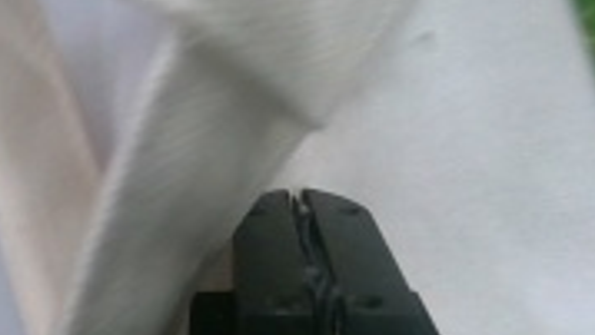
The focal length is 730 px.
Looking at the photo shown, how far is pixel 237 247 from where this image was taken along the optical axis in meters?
0.09

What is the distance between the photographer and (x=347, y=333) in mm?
77

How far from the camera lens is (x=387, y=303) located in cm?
7.9

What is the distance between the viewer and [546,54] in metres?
0.11

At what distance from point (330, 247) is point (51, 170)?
0.246 ft

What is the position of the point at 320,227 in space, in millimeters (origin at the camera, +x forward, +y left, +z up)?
(95, -3, -8)

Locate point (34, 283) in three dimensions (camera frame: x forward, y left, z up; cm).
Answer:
(13.6, 5.1, -2.3)

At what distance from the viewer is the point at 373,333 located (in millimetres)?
77

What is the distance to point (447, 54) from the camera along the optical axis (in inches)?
4.29

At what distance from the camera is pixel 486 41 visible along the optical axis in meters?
0.11

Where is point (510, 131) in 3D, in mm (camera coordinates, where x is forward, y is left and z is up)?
(112, -31, 5)

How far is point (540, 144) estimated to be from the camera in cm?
11.2

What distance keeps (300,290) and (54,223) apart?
75 millimetres

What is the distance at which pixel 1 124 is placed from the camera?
0.14 meters
